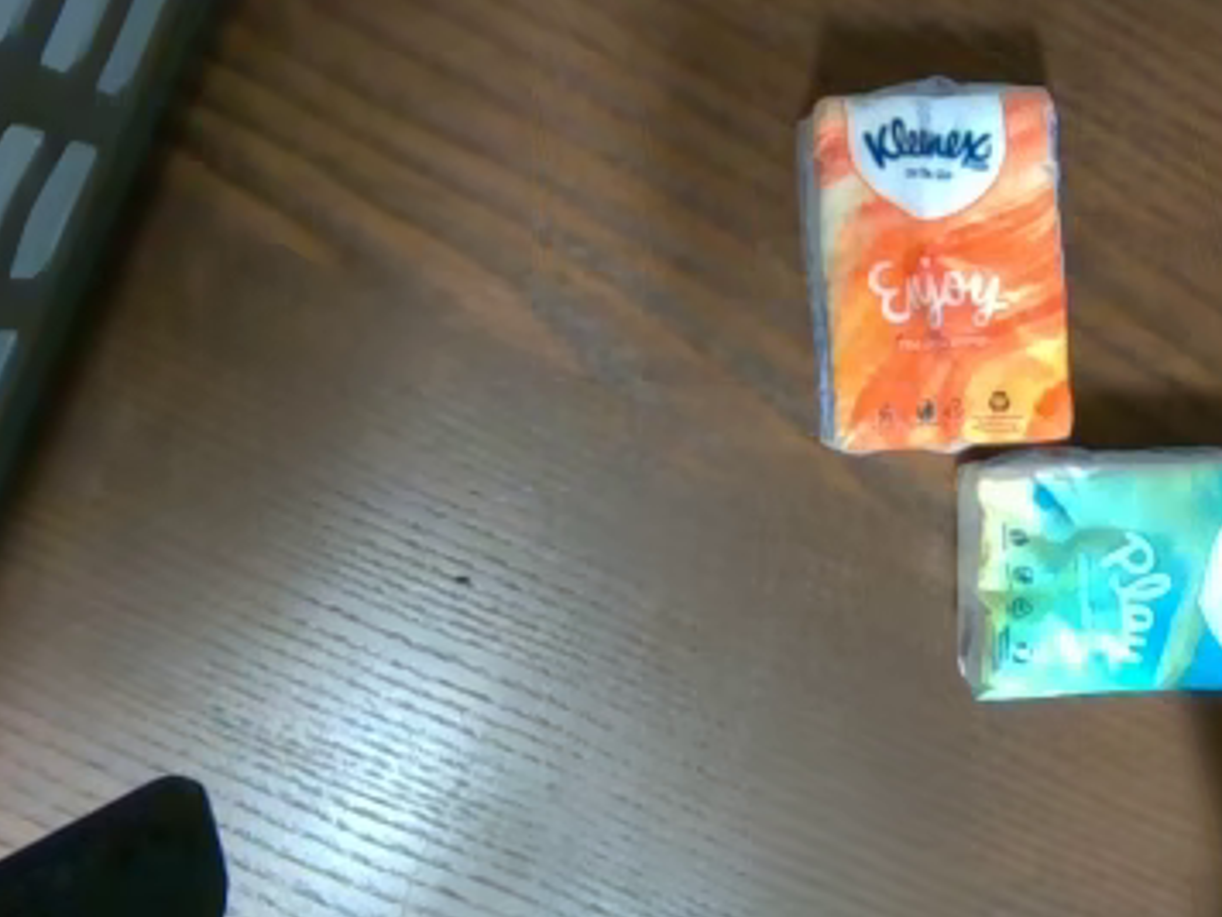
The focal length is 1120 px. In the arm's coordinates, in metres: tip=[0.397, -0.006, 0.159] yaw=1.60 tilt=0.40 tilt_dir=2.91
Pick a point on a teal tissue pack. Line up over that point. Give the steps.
Teal tissue pack: at (1131, 551)
Going straight down, the gripper lands at: (678, 548)
Gap right in the picture ≈ 0.095 m
Gap up in the picture ≈ 0.003 m
Picture right, in the arm's axes = (cos(yaw), sin(yaw)) = (cos(1.60), sin(1.60)) = (-0.029, 1.000)
Picture up, in the arm's axes = (-sin(yaw), cos(yaw)) = (-1.000, -0.029)
Move = gap right × picture right + gap up × picture up = 0.095 × (-0.029, 1.000) + 0.003 × (-1.000, -0.029) = (-0.006, 0.095) m
Target = tip + move = (0.397, -0.006) + (-0.006, 0.095) = (0.391, 0.089) m
Length of the move = √((-0.006)² + 0.095²) = 0.095 m
Lined up before moving (within 0.02 m)? 0.095 ≥ 0.02, so no
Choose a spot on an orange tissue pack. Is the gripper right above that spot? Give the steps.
Orange tissue pack: at (925, 156)
Going straight down, the gripper lands at: (678, 548)
Gap right in the picture ≈ 0.049 m
Gap up in the picture ≈ 0.086 m
Picture right, in the arm's axes = (cos(yaw), sin(yaw)) = (cos(1.60), sin(1.60)) = (-0.029, 1.000)
Picture up, in the arm's axes = (-sin(yaw), cos(yaw)) = (-1.000, -0.029)
Move = gap right × picture right + gap up × picture up = 0.049 × (-0.029, 1.000) + 0.086 × (-1.000, -0.029) = (-0.087, 0.047) m
Target = tip + move = (0.397, -0.006) + (-0.087, 0.047) = (0.310, 0.041) m
Length of the move = √((-0.087)² + 0.047²) = 0.099 m
Lined up (within 0.02 m)? 0.099 ≥ 0.02, so no
